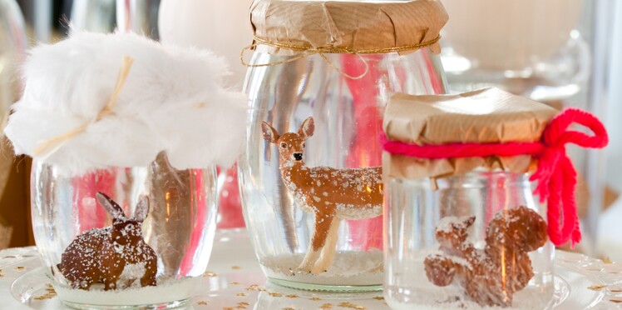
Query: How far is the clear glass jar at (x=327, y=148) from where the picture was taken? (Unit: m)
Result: 0.659 m
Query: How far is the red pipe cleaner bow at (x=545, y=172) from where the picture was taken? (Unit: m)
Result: 0.580 m
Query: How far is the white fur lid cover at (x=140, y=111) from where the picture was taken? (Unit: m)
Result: 0.596 m
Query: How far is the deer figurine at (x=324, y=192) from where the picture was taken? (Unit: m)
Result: 0.658 m
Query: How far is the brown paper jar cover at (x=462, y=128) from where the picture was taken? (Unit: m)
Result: 0.573 m
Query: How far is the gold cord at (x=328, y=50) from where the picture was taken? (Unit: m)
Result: 0.655 m
